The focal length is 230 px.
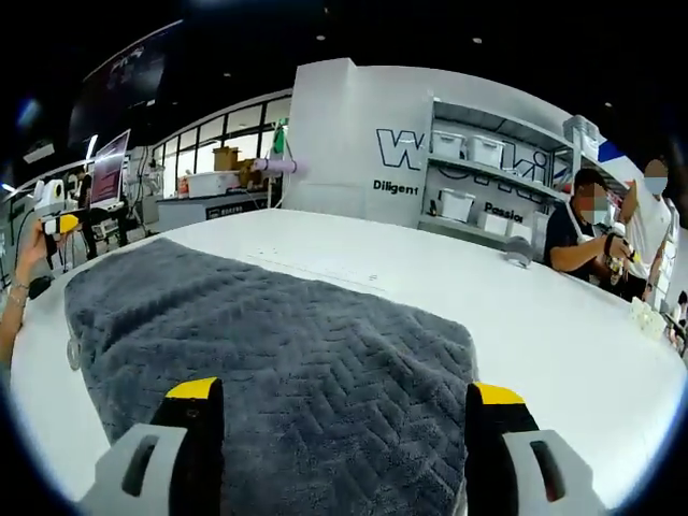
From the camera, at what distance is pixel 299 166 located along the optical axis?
2407 mm

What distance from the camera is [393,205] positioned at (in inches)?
94.76

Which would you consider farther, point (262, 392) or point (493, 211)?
point (493, 211)

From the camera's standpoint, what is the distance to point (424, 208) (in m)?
2.235

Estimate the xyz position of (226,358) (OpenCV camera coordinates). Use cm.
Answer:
(-10.3, 7.1, 16.9)

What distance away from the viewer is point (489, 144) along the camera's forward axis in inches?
51.04

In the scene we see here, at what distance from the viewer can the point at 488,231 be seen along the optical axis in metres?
1.666

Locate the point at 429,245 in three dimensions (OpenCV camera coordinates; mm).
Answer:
(255, -95, 648)

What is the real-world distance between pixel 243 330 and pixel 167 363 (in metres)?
0.088

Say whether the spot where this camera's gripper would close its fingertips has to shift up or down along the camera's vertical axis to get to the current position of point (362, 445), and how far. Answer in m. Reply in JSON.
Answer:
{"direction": "down", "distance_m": 0.051}

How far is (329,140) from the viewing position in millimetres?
2265

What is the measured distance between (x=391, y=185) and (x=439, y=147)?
2.629 ft

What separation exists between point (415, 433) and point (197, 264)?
15.66 inches

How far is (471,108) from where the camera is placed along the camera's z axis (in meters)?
1.294

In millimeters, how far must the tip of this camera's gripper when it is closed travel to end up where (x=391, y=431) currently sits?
52

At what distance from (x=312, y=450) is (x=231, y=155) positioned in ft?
9.754

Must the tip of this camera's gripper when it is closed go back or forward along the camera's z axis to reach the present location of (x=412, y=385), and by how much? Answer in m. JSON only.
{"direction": "forward", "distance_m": 0.036}

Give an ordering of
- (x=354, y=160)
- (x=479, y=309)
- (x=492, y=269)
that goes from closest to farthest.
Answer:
1. (x=479, y=309)
2. (x=492, y=269)
3. (x=354, y=160)

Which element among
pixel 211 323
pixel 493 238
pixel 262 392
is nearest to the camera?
pixel 262 392

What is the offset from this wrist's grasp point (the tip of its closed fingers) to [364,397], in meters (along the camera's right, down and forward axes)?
(0.004, 0.035, 0.025)

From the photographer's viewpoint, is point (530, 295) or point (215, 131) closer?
point (530, 295)

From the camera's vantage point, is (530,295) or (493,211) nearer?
(530,295)

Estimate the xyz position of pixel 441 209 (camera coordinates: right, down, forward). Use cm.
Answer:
(89.1, -63.1, 190.1)

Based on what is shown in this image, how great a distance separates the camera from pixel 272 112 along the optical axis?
286.1 centimetres

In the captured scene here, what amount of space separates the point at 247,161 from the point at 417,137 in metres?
1.987

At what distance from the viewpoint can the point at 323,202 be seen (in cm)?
136.3

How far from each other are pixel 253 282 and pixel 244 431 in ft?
0.747
